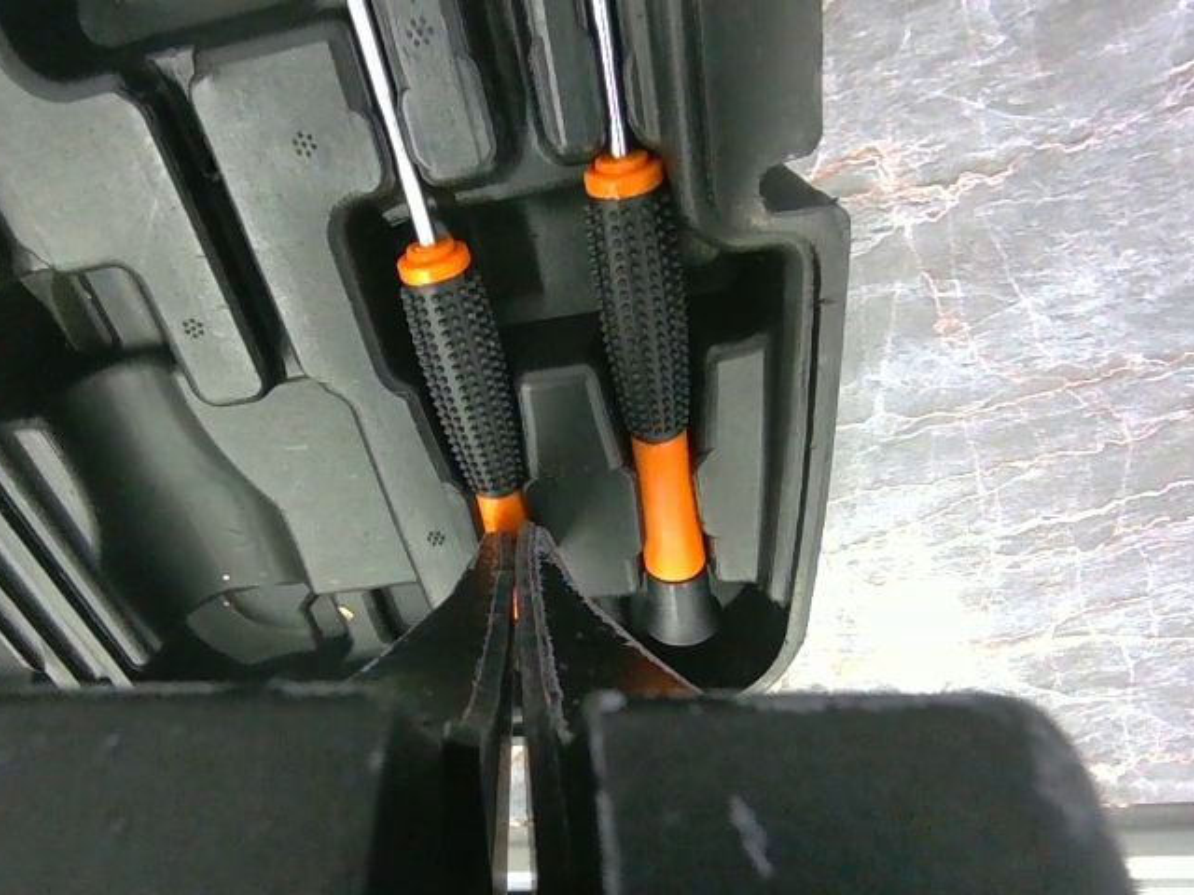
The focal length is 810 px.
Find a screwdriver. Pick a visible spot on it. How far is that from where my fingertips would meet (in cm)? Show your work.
Where the fingertips would meet: at (517, 543), depth ~ 14.9 cm
Screwdriver: at (448, 316), depth ~ 12.2 cm
Ahead = object depth - fingertip depth = 12.2 - 14.9 = -2.7 cm
Right of the fingertips ~ -1.0 cm
Down from the fingertips ~ -3.7 cm
Distance = sqrt(ahead**2 + right**2 + down**2) = sqrt((-2.7)**2 + (-1.0)**2 + (-3.7)**2) = 4.7 cm
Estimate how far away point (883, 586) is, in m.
0.186
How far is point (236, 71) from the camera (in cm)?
10.4
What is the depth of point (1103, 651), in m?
0.195
